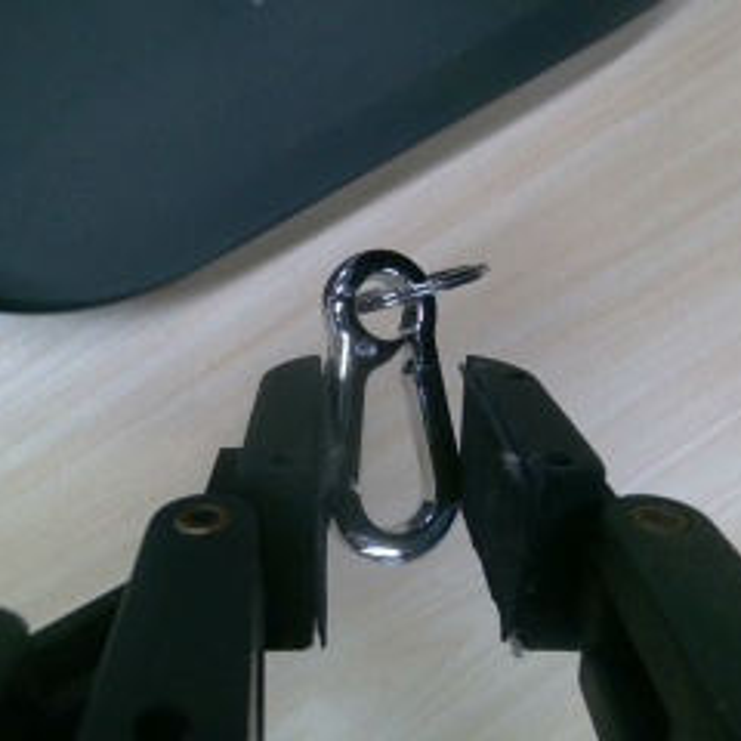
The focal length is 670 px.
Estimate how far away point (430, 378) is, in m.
0.109
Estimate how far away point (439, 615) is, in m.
0.225
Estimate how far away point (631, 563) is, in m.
0.065
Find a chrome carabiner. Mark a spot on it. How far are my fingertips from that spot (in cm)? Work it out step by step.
Where the fingertips would meet: pixel (387, 415), depth ≈ 11.4 cm
Chrome carabiner: pixel (359, 350), depth ≈ 10.7 cm
Forward = object depth − fingertip depth = 10.7 − 11.4 = -0.7 cm
Right of the fingertips ≈ -0.5 cm
Down from the fingertips ≈ -1.1 cm
Total distance = √(forward² + right² + down²) = √((-0.7)² + (-0.5)² + (-1.1)²) = 1.4 cm
